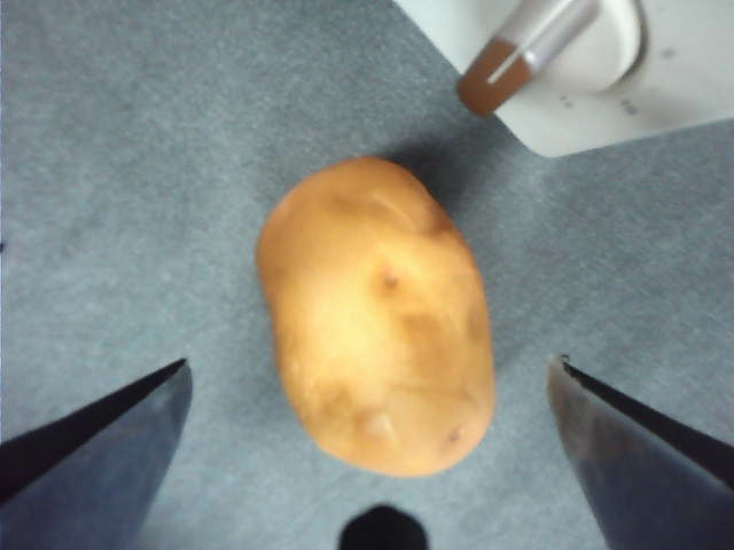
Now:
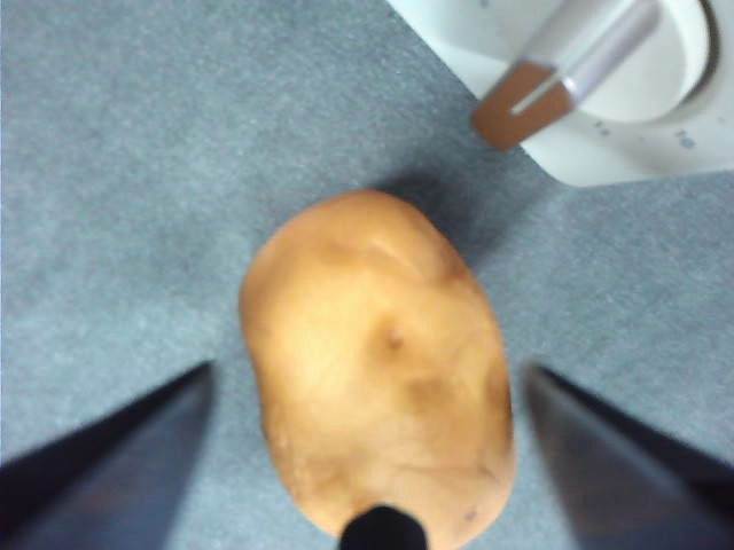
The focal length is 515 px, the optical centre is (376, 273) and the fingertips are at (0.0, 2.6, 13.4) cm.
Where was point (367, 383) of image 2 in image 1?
[368, 315]
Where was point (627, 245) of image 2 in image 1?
[599, 216]
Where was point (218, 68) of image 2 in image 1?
[237, 50]
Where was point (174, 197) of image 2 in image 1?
[196, 165]
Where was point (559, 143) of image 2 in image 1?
[534, 117]
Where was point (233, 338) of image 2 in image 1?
[246, 292]
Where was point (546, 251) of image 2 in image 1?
[526, 220]
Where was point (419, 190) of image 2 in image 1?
[413, 163]
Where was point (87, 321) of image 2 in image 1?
[117, 274]
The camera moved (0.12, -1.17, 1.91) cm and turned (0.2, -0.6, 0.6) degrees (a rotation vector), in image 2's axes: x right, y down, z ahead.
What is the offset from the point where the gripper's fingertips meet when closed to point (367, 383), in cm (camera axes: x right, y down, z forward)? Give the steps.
Match in image 1: (368, 315)
Lens distortion: small
With the camera's turn undone = (368, 315) rotated by (-0.2, 0.6, -0.6) degrees = (374, 317)
Disparity in y = 317 − 383 = -66 px
Pixels from centre = 317 − 273 = 44 px
Depth = (focal length × move down − pixels from centre × move ahead) ÷ disparity = (515 × (-1.17) − 44 × 1.91) ÷ (-66) = (-602.55 − 84.04) ÷ (-66) = -686.59 ÷ (-66) = 10.4 cm
Right of the camera = (x − centre x) × depth ÷ focal length = (367 − 376) × 10.4 ÷ 515 = -0.2 cm
Down from the camera = (y − centre y) × depth ÷ focal length = (383 − 273) × 10.4 ÷ 515 = 2.2 cm
From the fingertips = (right, down, depth) − fingertips = (-0.2, 2.2, 10.4) − (0.0, 2.6, 13.4) = (-0.2, -0.4, -3.0) cm
Between the fingers? maybe
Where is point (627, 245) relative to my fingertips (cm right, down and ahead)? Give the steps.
Match in image 1: (599, 216)
Lens distortion: small
With the camera's turn undone = (599, 216) rotated by (-0.2, 0.6, -0.6) degrees = (605, 215)
Disparity in y = 215 − 245 = -30 px
Pixels from centre = 215 − 273 = -58 px
Depth = (focal length × move down − pixels from centre × move ahead) ÷ disparity = (515 × (-1.17) − (-58) × 1.91) ÷ (-30) = (-602.55 − (-110.78)) ÷ (-30) = -491.77 ÷ (-30) = 16.4 cm
Right of the camera = (x − centre x) × depth ÷ focal length = (627 − 376) × 16.4 ÷ 515 = 8.0 cm
Down from the camera = (y − centre y) × depth ÷ focal length = (245 − 273) × 16.4 ÷ 515 = -0.9 cm
From the fingertips = (right, down, depth) − fingertips = (8.0, -0.9, 16.4) − (0.0, 2.6, 13.4) = (8.0, -3.5, 3.0) cm
Between the fingers? no
